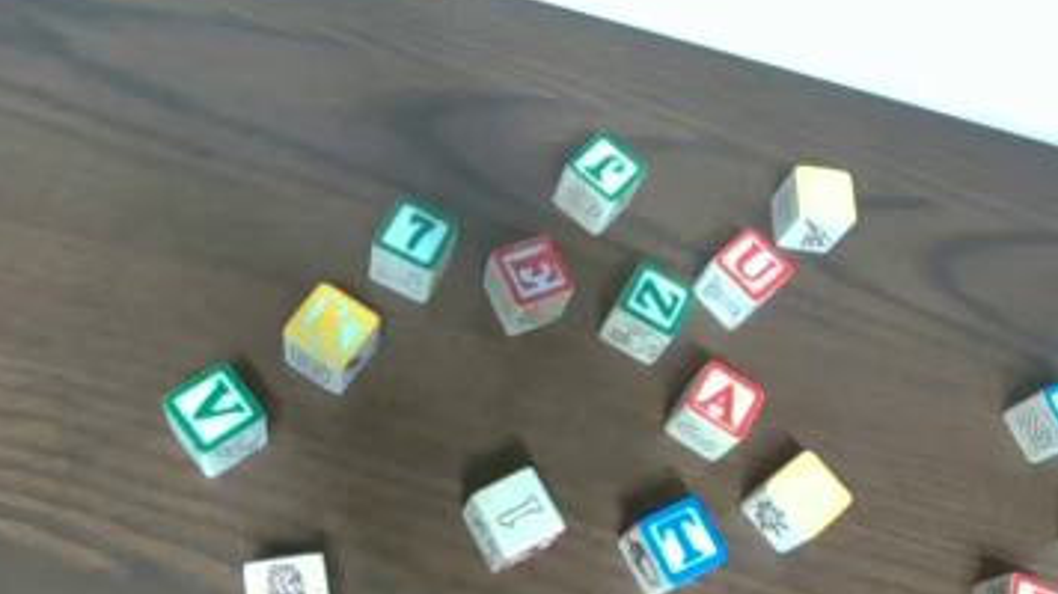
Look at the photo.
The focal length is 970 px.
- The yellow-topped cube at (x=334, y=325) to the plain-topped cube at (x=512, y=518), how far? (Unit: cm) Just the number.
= 11.1
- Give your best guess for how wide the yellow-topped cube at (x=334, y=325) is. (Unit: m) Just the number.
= 0.036
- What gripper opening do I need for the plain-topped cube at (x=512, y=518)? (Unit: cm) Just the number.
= 3.6
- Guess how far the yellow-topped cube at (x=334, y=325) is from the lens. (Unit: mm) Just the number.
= 410
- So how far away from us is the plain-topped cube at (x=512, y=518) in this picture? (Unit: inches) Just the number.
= 15.5
